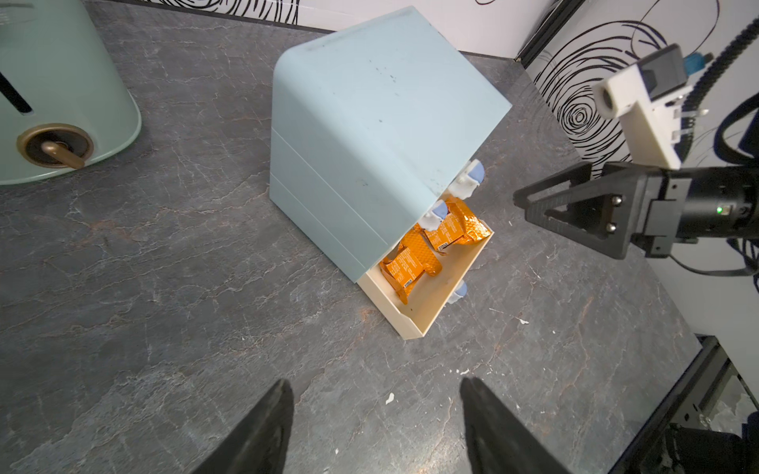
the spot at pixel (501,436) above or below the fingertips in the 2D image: Below
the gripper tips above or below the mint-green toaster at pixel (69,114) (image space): Below
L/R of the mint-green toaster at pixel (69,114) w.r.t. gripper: Left
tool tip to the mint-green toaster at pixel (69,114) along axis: 154 mm
